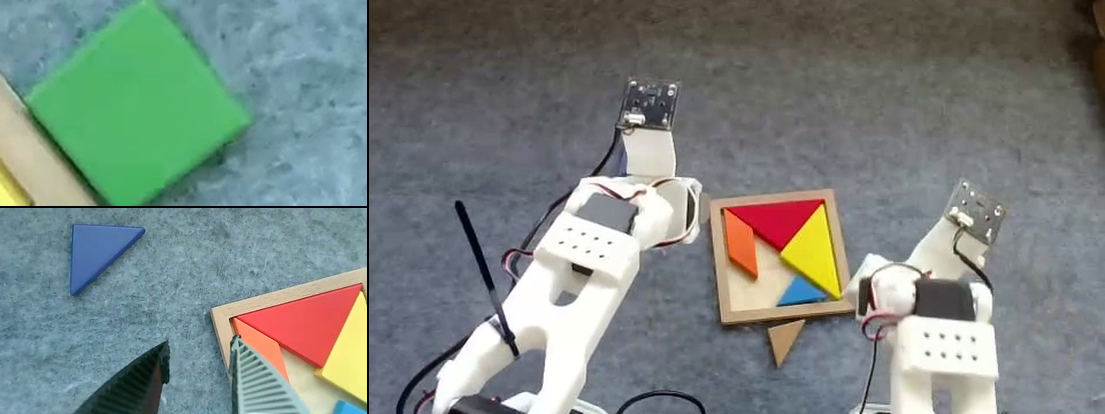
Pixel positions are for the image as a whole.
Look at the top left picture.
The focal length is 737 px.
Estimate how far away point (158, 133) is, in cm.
15.8
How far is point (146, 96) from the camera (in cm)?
15.7
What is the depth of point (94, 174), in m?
0.162
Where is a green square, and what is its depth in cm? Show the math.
Position in the image: (135, 105)
Edges: (83, 45), (190, 171)
Apparent size = sqrt((190 - 83)^2 + (171 - 45)^2) = 165 px
Actual size: about 3.6 cm
Depth = focal length * actual size / apparent size = 737 * 3.6 / 165 = 16.1 cm
